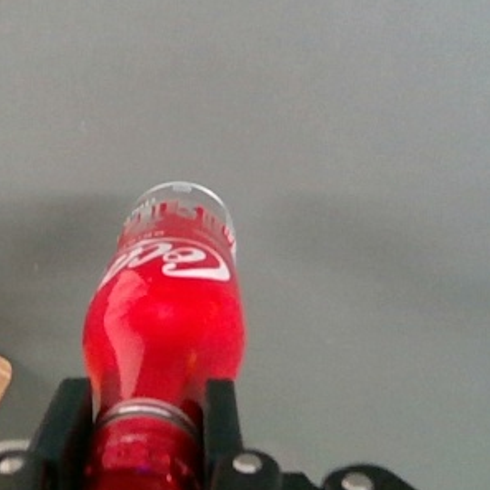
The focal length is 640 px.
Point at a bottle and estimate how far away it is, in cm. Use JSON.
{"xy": [164, 319], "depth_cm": 17.9}
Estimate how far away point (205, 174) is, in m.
0.450
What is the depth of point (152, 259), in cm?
20.4
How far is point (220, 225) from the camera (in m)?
0.266
